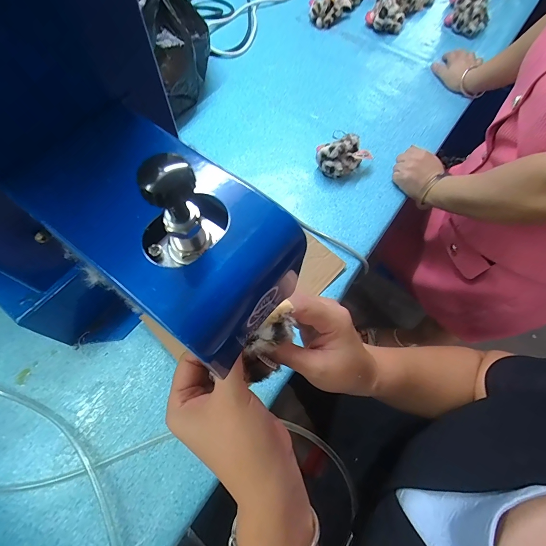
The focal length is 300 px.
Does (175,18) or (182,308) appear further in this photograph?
(175,18)

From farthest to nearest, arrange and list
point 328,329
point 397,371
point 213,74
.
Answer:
point 213,74, point 397,371, point 328,329

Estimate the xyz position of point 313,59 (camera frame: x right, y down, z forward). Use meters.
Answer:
(0.104, -0.544, 0.764)

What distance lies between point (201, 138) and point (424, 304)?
626 millimetres

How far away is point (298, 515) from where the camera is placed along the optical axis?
22.3 cm

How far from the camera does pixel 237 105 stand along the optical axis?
63.9 centimetres

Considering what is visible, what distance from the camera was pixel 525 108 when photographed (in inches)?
15.35

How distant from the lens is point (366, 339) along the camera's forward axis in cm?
119.5

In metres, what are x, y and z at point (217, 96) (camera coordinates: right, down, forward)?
(-0.120, -0.382, 0.650)

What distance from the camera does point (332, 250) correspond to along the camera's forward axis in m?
0.478

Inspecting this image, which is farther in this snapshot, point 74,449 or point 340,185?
point 340,185

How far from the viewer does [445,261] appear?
58.6cm

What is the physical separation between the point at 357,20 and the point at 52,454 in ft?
3.675

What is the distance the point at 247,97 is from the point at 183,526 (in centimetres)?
73.4

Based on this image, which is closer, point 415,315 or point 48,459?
point 48,459

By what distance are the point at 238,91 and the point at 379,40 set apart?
42.9 cm

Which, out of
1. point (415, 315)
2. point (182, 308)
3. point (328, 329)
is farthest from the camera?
point (415, 315)

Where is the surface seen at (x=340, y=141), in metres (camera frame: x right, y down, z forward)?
(0.114, -0.222, 0.509)

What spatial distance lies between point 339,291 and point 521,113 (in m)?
0.337

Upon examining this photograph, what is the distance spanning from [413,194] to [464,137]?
407 mm

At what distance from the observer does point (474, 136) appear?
0.747 meters

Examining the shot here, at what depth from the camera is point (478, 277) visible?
1.743 ft

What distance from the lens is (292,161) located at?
0.566m
